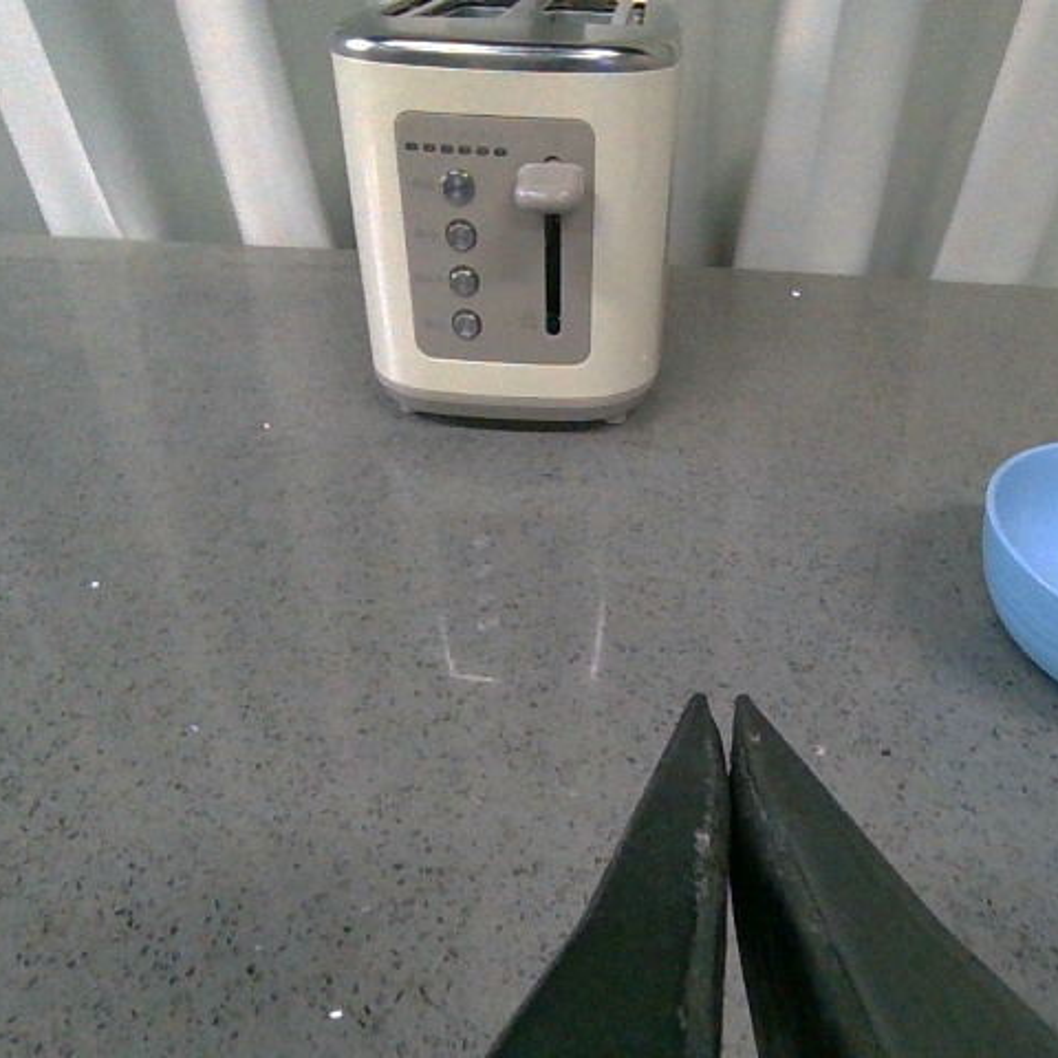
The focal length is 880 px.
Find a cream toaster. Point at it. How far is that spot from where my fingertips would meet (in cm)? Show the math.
Where the fingertips would meet: at (702, 727), depth ≈ 10.2 cm
Cream toaster: at (508, 208), depth ≈ 37.6 cm
Ahead = object depth − fingertip depth = 37.6 − 10.2 = 27.4 cm
Right of the fingertips ≈ -5.9 cm
Down from the fingertips ≈ -16.5 cm
Total distance = √(ahead² + right² + down²) = √(27.4² + (-5.9)² + (-16.5)²) = 32.5 cm
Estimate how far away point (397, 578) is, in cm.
35.6
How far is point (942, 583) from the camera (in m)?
0.36
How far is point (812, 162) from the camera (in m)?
0.64
